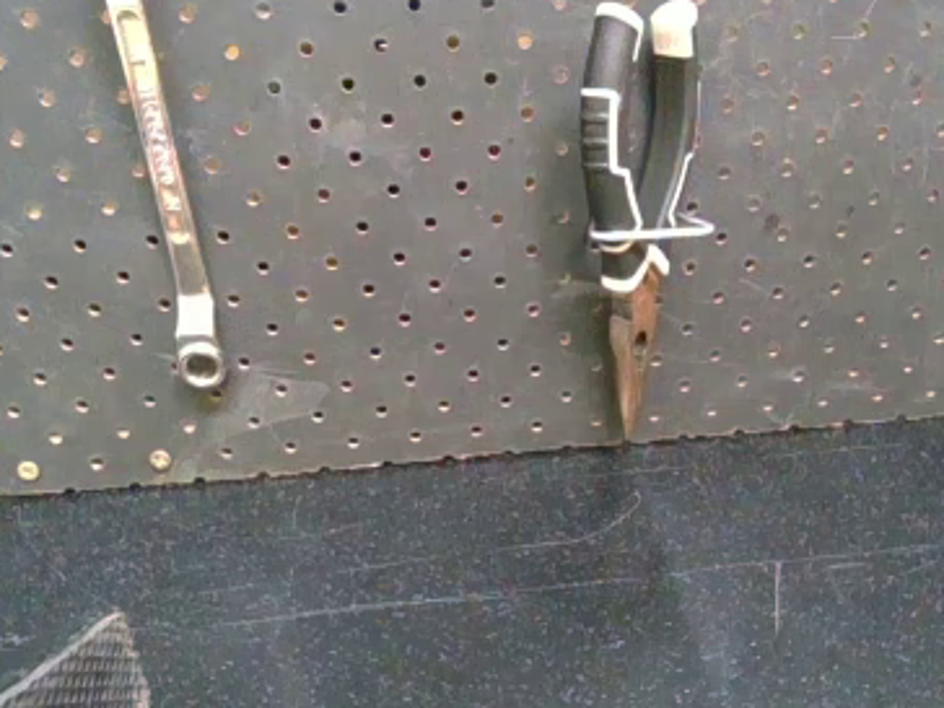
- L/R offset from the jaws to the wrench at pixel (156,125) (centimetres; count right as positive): -14.1
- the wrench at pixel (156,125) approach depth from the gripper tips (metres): 0.214
